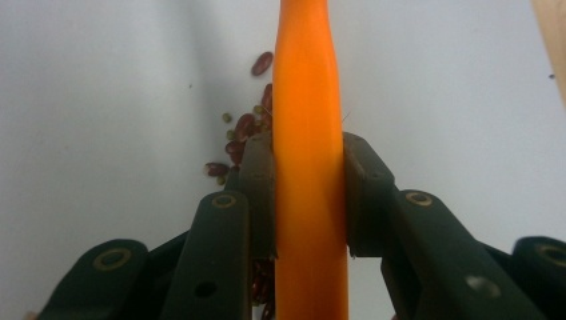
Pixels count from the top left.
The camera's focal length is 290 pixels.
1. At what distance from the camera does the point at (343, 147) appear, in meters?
Approx. 0.092 m
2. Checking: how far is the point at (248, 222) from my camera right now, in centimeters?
Approx. 6.6 cm
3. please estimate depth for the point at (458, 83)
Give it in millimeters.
Approx. 208 mm
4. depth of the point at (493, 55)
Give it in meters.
Approx. 0.223 m
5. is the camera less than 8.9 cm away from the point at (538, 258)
Yes
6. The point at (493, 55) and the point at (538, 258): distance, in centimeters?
Approx. 22.5 cm
